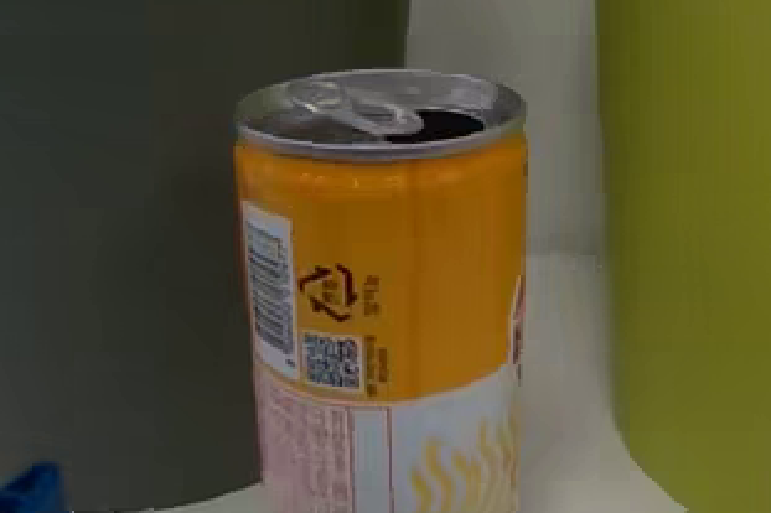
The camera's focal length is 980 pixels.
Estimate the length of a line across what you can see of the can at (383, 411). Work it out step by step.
True size: about 4.9 cm
Edge pixels: (259, 411), (516, 411)
Apparent size = 516 - 259 = 257 px
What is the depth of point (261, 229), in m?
0.16
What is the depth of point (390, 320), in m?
0.16
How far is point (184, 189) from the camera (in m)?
0.24
